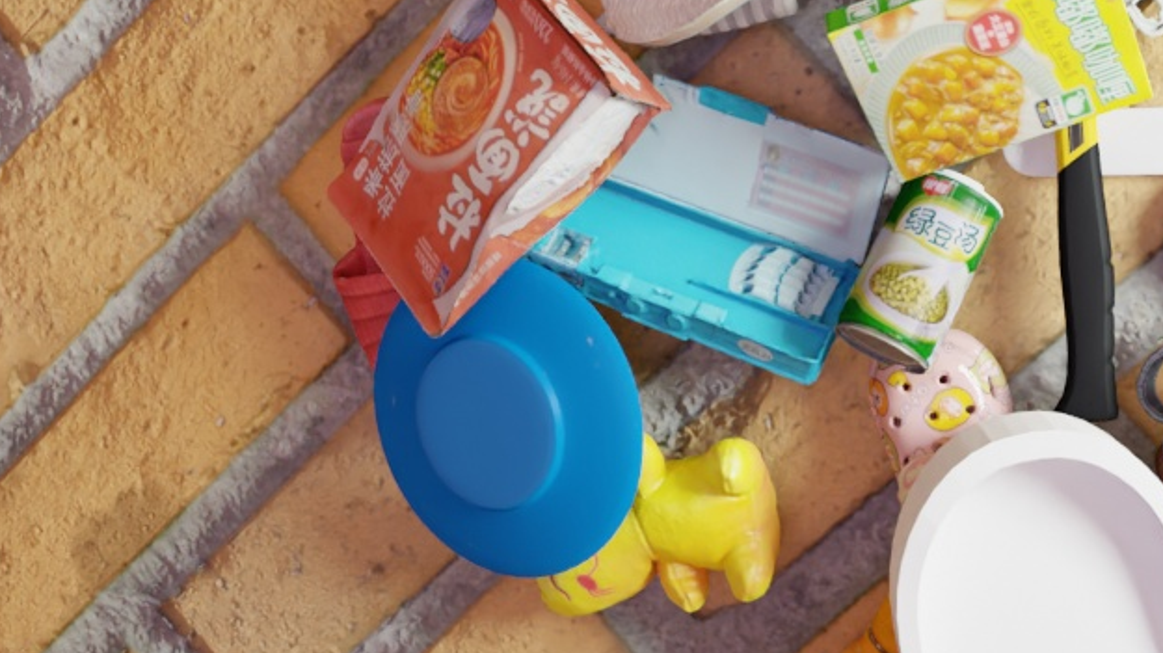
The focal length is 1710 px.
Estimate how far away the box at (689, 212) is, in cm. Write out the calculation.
Opposite edges: (532, 247), (823, 364)
Real size: about 21.1 cm
Apparent size = sqrt((823 - 532)^2 + (364 - 247)^2) = 314 px
Depth = focal length * real size / apparent size = 1710 * 21.1 / 314 = 114.9 cm
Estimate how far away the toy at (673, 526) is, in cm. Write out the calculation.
Opposite edges: (535, 581), (773, 579)
Real size: about 16.4 cm
Apparent size = sqrt((773 - 535)^2 + (581 - 579)^2) = 238 px
Depth = focal length * real size / apparent size = 1710 * 16.4 / 238 = 117.8 cm
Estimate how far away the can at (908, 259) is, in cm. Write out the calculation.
Opposite edges: (963, 173), (877, 362)
Real size: about 13.3 cm
Apparent size = sqrt((963 - 877)^2 + (362 - 173)^2) = 208 px
Depth = focal length * real size / apparent size = 1710 * 13.3 / 208 = 109.3 cm
